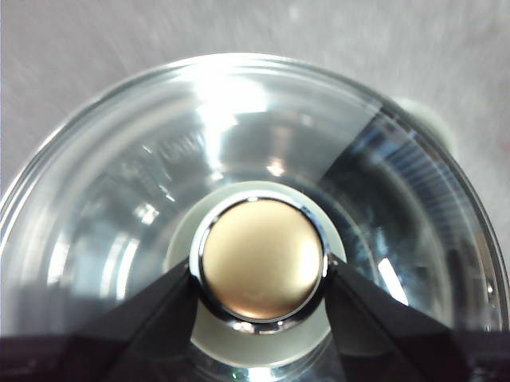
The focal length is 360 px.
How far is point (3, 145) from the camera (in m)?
0.36
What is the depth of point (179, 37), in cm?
41.0
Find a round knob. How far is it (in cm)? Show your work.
Position in the image: (263, 247)
Edge pixels: (202, 259), (322, 259)
Size in pixels = 322 - 202 = 120 px
Physical size ≈ 3.6 cm
Distance = focal length * physical size / size in pixels = 360 * 3.6 / 120 = 10.8 cm
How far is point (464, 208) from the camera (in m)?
0.17
